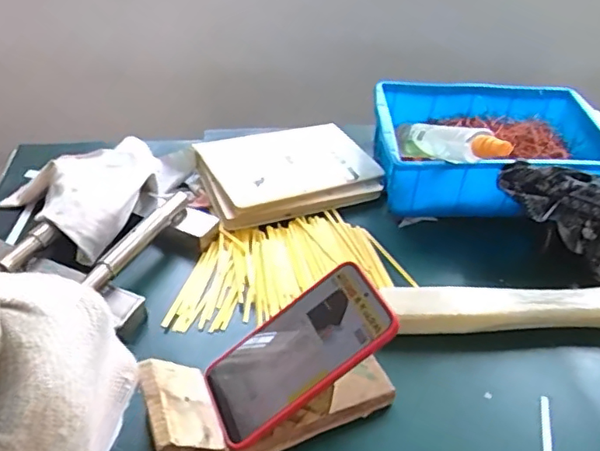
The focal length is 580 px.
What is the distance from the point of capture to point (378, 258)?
0.658m

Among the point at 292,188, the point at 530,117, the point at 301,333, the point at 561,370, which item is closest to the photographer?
the point at 301,333

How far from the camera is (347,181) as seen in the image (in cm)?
72.7

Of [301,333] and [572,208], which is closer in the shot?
[301,333]

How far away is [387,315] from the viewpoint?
44.4 centimetres

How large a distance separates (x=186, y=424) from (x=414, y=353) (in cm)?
23.2

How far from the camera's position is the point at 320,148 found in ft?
2.490

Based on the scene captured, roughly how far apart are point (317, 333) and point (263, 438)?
94mm

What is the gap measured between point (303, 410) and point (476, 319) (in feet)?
0.674

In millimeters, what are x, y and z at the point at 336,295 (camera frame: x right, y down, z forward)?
(30, 57, 475)

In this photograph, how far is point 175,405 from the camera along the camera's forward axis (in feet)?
1.462

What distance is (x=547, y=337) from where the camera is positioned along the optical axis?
1.907 ft

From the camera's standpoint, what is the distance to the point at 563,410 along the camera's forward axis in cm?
52.1

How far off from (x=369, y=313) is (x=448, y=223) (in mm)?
293

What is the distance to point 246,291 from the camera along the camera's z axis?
0.604 metres

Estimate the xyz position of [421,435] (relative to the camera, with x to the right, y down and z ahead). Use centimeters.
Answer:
(10.4, 17.9, 49.6)

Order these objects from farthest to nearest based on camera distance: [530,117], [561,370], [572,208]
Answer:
[530,117], [572,208], [561,370]

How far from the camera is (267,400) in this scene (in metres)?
0.471

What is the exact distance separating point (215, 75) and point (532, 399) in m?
1.173

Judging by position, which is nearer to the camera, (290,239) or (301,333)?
(301,333)

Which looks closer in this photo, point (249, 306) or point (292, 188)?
point (249, 306)

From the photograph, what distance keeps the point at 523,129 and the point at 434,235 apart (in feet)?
0.663

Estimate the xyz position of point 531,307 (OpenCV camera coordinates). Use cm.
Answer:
(22.9, 8.1, 57.6)
